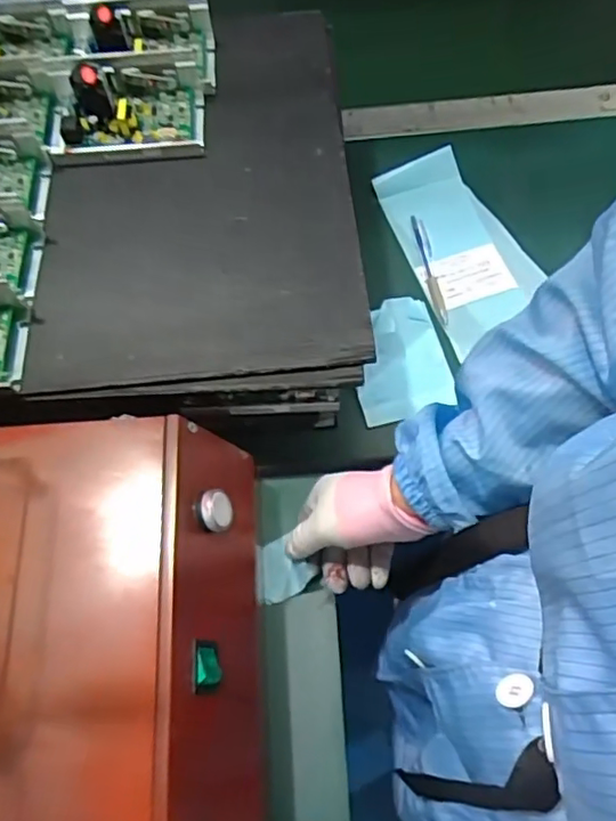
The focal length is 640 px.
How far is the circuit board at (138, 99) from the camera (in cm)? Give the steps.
Opposite edges: (58, 105), (203, 97)
True span parallel to the image plane ≈ 12.7 cm
Span in the image = √((203 - 58)² + (105 - 97)²) = 145 px
Depth = focal length × true span / span in the image = 640 × 12.7 / 145 = 56.1 cm
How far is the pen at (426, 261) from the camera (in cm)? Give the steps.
Opposite edges: (416, 217), (443, 326)
True span parallel to the image plane ≈ 11.7 cm
Span in the image = √((443 - 416)² + (326 - 217)²) = 112 px
Depth = focal length × true span / span in the image = 640 × 11.7 / 112 = 66.9 cm
